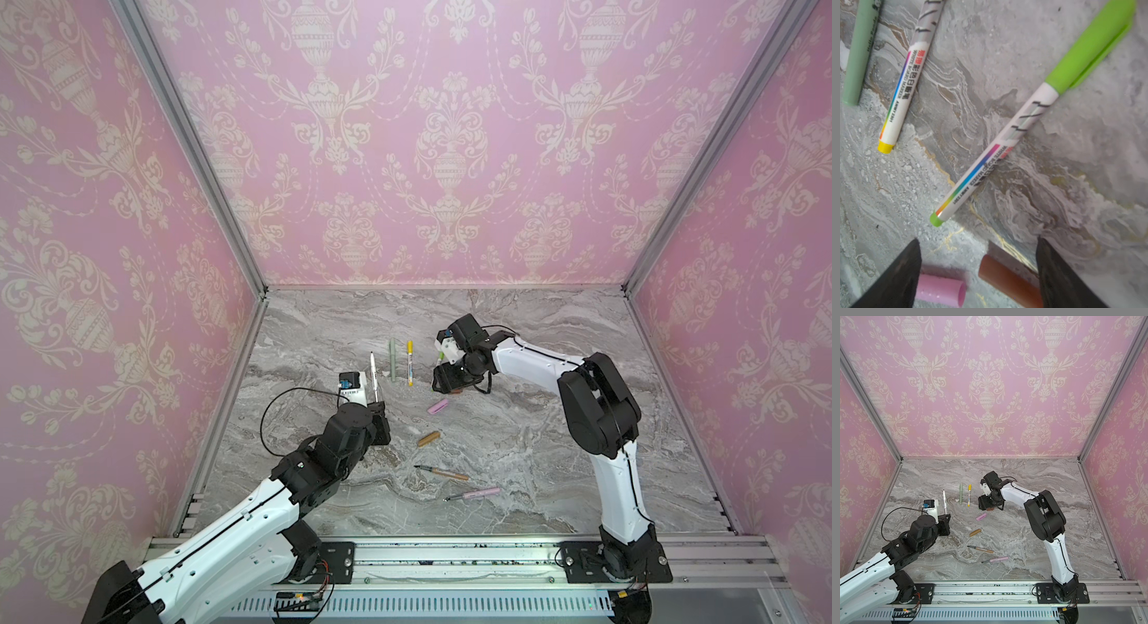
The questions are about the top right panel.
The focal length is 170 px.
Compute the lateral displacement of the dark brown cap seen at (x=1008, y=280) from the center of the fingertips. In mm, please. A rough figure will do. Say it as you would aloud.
right: nineteen millimetres
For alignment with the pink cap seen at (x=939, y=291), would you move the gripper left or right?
left
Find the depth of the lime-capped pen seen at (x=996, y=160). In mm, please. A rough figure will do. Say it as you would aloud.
ninety-three millimetres
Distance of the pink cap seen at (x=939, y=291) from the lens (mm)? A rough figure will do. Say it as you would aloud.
one hundred ten millimetres
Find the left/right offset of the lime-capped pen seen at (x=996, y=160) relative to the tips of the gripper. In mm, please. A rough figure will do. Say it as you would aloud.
right: twelve millimetres
